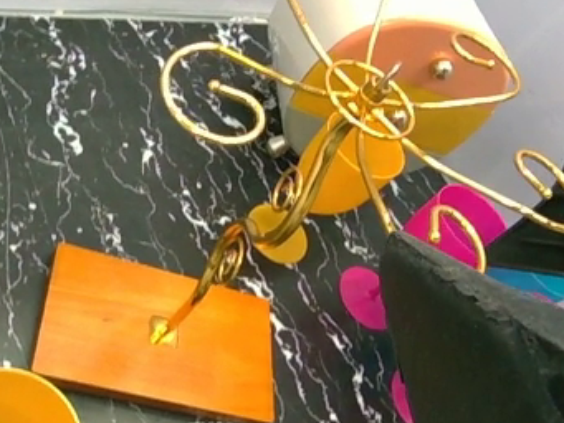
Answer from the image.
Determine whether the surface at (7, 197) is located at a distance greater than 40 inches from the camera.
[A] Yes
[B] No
B
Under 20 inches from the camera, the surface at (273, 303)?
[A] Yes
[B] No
B
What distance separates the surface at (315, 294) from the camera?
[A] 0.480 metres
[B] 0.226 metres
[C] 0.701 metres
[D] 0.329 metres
C
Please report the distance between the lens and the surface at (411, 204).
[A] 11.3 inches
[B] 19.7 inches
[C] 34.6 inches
C
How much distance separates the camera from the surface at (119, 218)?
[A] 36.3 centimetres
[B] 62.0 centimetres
B
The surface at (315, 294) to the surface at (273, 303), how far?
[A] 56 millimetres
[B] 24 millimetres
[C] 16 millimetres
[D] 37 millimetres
A
